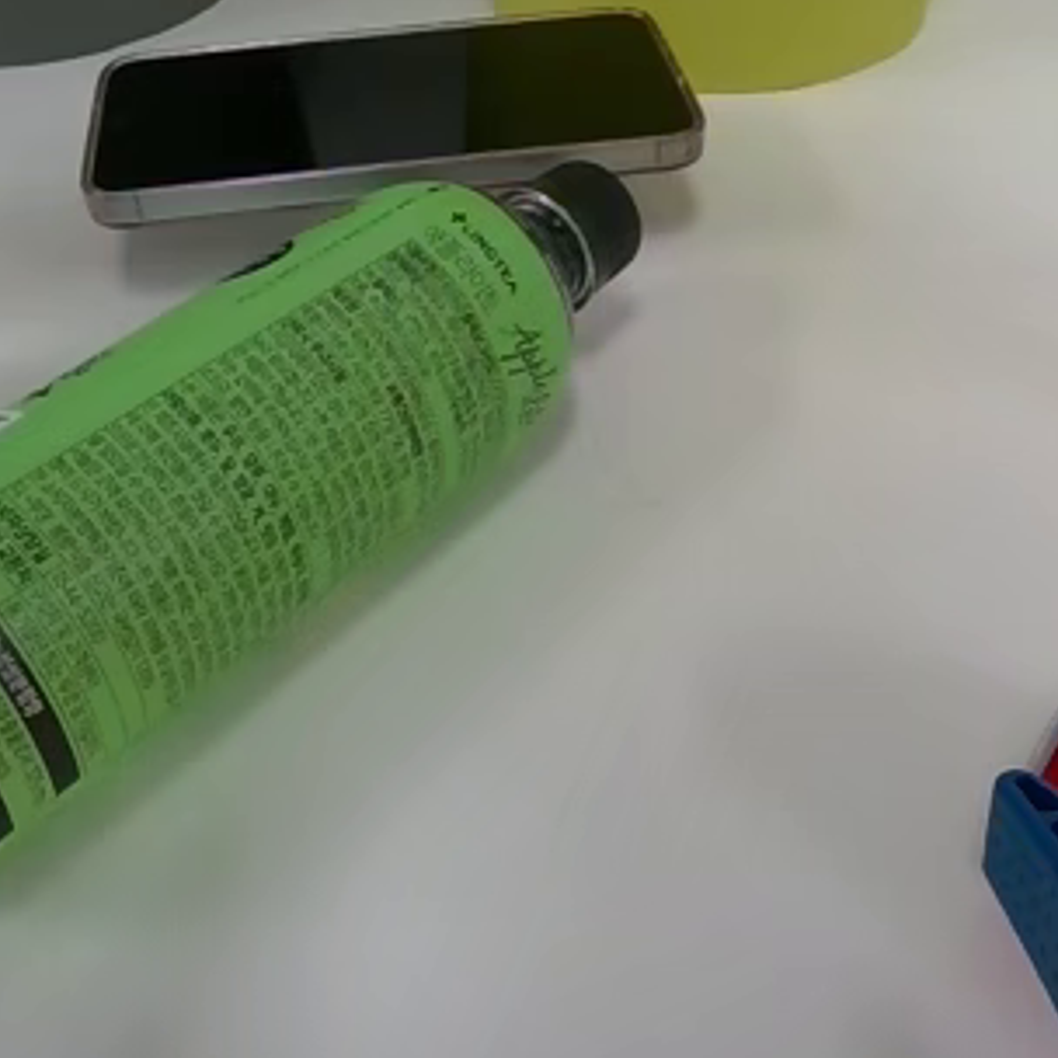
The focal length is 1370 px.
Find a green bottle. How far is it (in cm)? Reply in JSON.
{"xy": [8, 617], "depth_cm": 21.0}
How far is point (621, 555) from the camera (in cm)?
29.0
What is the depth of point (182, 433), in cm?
23.4
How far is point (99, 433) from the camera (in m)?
0.230
